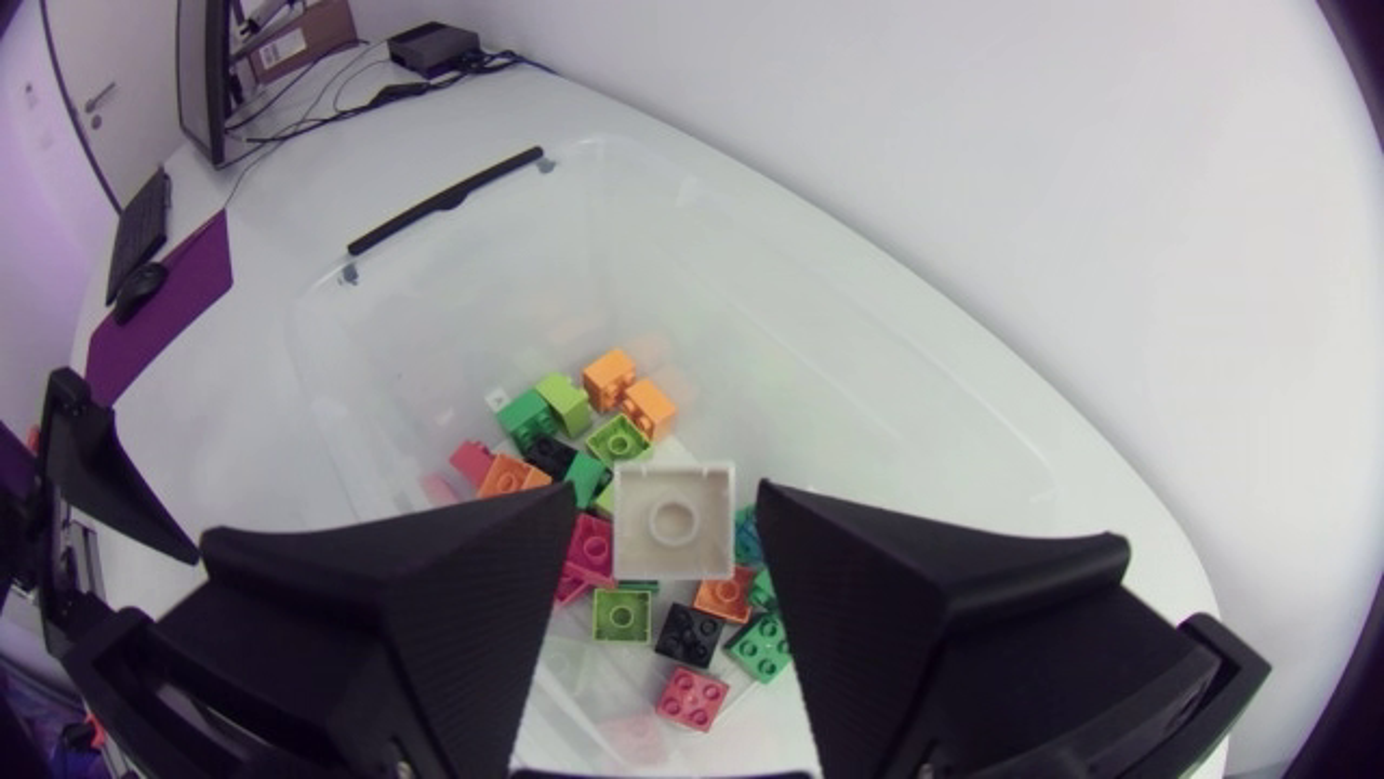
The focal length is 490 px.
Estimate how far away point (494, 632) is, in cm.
7.2
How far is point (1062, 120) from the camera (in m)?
0.26
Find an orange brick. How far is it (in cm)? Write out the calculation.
Pixel: (608, 375)
Opposite edges: (589, 398), (628, 358)
Span in the image = √((628 − 589)² + (398 − 358)²) = 56 px
Real span ≈ 3.7 cm
Depth = focal length × real span ÷ span in the image = 490 × 3.7 ÷ 56 = 32.4 cm
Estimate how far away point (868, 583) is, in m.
0.07
